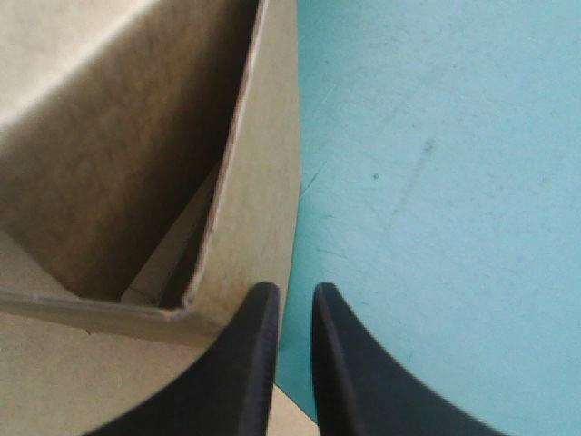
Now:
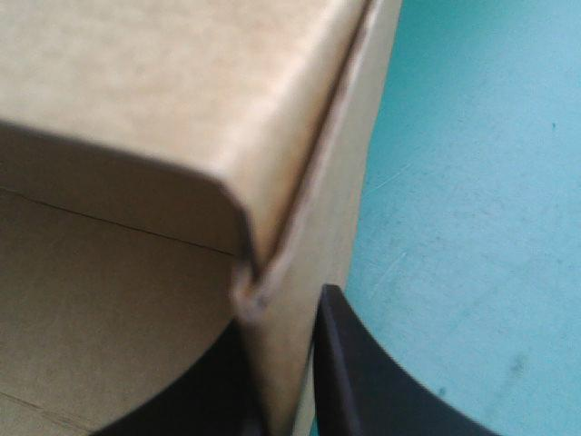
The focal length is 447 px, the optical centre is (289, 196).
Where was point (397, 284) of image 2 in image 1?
[333, 109]
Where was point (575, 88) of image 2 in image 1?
out of view
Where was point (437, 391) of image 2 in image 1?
[370, 178]
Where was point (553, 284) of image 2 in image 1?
[450, 85]
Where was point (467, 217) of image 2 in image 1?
[381, 46]
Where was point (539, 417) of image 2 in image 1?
[447, 178]
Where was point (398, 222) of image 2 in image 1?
[328, 60]
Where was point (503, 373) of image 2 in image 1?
[419, 155]
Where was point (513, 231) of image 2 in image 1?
[418, 50]
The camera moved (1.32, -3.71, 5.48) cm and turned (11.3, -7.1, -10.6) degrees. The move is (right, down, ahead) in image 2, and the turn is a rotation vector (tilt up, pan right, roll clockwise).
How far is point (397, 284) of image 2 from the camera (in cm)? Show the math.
Match in image 1: (333, 109)
Lens distortion: small
Corrected for the turn = (333, 109) rotated by (-11.3, 7.1, 10.6) degrees = (396, 212)
Disparity in y = 212 - 284 = -72 px
Pixels from centre = 212 - 196 = 16 px
Depth = (focal length * move down - pixels from centre * move ahead) / disparity = (447 * (-3.71) - 16 * 5.48) / (-72) = (-1658.37 - 87.68) / (-72) = -1746.05 / (-72) = 24.3 cm
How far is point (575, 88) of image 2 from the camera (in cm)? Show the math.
Match in image 1: out of view, so can't triangulate
Depth: about 29.0 cm
